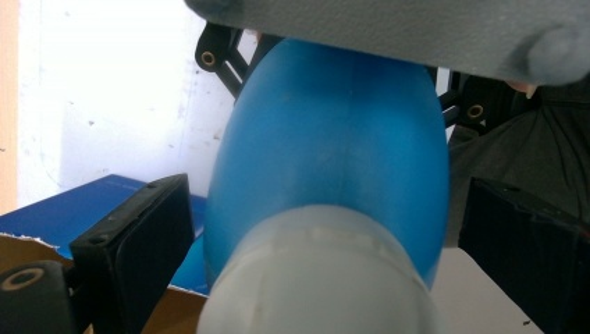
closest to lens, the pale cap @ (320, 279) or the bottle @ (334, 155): The pale cap.
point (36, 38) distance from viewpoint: 34 cm.
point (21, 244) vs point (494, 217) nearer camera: Point (494, 217).
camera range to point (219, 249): 8 cm.
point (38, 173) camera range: 39 cm.
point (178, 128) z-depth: 36 cm.
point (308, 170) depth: 7 cm.
